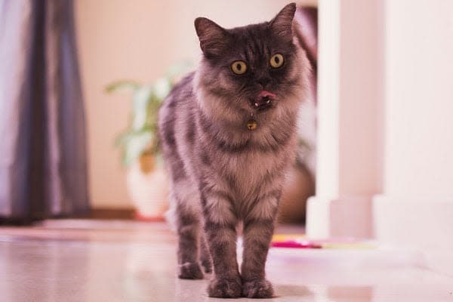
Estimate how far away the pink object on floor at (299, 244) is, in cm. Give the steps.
Opposite edges: (271, 244), (321, 245)
Real size ≈ 17.3 cm
Apparent size = sqrt((321 - 271)^2 + (245 - 244)^2) = 50 px
Focal length ≈ 650 px
Distance = focal length * real size / apparent size = 650 * 17.3 / 50 = 224.9 cm
